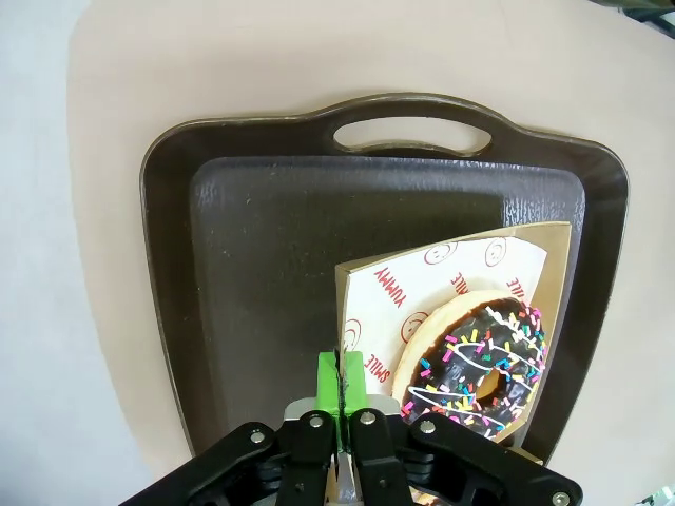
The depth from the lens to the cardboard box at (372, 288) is 0.147 metres.
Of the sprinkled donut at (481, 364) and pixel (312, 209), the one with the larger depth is pixel (312, 209).
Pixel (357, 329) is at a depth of 0.150 metres.
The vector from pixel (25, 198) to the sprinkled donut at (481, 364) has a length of 0.305 metres.
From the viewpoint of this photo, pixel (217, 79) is 0.190 metres away.
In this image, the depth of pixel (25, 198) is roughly 0.206 metres.
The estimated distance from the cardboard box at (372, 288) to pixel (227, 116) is 0.128 metres.
